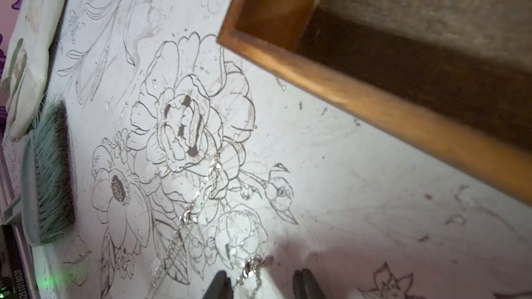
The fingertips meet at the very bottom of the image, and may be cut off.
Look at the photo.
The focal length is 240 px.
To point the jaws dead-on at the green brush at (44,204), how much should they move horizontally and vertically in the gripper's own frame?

22.2 centimeters to the left, then 6.8 centimeters down

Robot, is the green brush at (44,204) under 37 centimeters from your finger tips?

yes

